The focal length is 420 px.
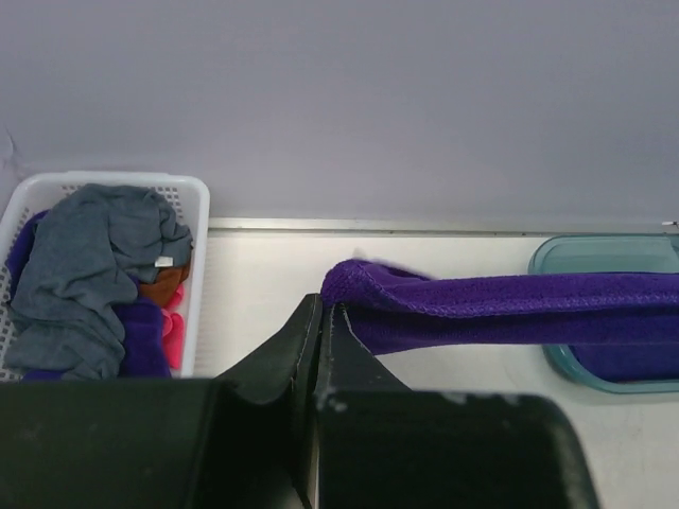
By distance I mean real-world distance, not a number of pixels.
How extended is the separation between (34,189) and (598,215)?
3.186ft

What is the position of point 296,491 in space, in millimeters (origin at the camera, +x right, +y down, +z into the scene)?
(-7, 41, 73)

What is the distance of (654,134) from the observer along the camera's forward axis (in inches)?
23.83

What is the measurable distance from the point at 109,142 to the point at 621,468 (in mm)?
851

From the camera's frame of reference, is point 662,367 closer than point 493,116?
No

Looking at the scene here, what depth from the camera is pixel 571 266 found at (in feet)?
2.363

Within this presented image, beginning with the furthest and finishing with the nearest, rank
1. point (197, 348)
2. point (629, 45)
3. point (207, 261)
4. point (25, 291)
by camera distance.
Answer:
point (207, 261), point (197, 348), point (25, 291), point (629, 45)

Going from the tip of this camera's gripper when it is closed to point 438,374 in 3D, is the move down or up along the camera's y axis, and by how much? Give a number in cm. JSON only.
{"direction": "down", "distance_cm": 15.8}

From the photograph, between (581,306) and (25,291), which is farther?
(25,291)

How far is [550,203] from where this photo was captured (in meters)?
0.760

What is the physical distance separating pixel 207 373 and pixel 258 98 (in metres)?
0.380

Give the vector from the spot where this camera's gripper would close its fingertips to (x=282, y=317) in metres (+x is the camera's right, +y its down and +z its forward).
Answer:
(-0.079, 0.073, 0.497)

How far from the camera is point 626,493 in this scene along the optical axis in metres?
0.578

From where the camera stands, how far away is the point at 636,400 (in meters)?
0.645

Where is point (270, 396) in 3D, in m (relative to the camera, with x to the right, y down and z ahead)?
(-0.011, 0.022, 0.066)

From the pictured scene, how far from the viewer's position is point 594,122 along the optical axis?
575 millimetres

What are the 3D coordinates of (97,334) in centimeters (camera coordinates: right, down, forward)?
(-29.6, 9.3, 51.0)

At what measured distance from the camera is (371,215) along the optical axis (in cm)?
75.8

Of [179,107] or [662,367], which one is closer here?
[179,107]

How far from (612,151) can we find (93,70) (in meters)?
0.717

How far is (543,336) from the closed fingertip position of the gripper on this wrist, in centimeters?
8.3

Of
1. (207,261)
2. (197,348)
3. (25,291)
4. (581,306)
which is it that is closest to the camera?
(581,306)

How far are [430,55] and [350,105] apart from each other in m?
0.112

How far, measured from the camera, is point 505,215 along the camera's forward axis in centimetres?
78.7

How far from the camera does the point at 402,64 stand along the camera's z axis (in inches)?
18.58

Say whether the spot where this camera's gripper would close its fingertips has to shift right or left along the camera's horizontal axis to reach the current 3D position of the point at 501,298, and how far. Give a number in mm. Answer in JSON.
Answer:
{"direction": "right", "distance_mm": 64}

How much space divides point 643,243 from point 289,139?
686mm
